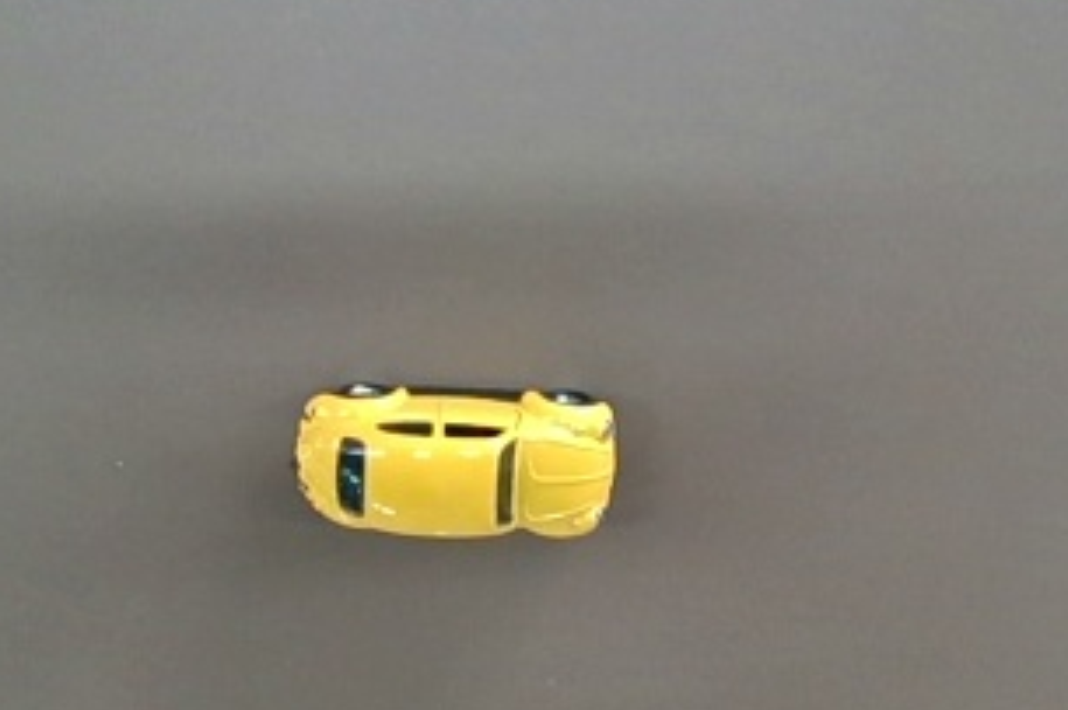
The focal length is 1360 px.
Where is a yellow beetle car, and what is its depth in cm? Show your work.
Location: (393, 459)
Endpoints: (295, 456), (614, 467)
Size in the image = sqrt((614 - 295)**2 + (467 - 456)**2) = 319 px
True size ~ 10.2 cm
Depth = focal length * true size / size in the image = 1360 * 10.2 / 319 = 43.5 cm
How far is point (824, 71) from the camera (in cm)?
43.6
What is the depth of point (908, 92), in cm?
43.9
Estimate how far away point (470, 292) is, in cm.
45.0
